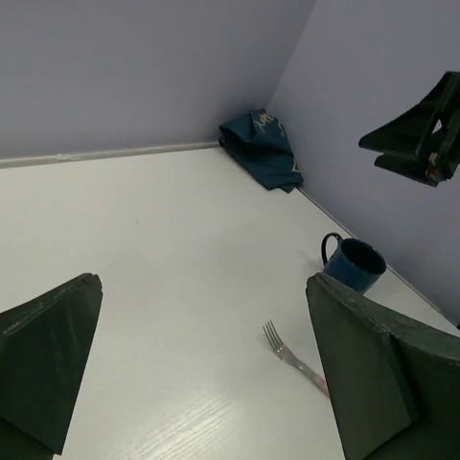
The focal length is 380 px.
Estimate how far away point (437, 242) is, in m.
0.781
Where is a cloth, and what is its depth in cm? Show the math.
Position in the image: (255, 138)
Edge pixels: (235, 119), (301, 185)
Size in the image = √((301 - 235)² + (185 - 119)²) = 93 px
Physical size ≈ 23.3 cm
Distance = focal length × physical size / size in the image = 380 × 23.3 / 93 = 95.2 cm
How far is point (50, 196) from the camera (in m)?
0.627
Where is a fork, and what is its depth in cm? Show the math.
Position in the image: (283, 352)
Edge pixels: (263, 327), (324, 394)
Size in the image = √((324 - 263)² + (394 - 327)²) = 91 px
Physical size ≈ 12.5 cm
Distance = focal length × physical size / size in the image = 380 × 12.5 / 91 = 52.2 cm
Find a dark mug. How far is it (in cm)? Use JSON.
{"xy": [342, 265], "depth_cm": 63.9}
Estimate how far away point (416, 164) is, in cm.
49.5
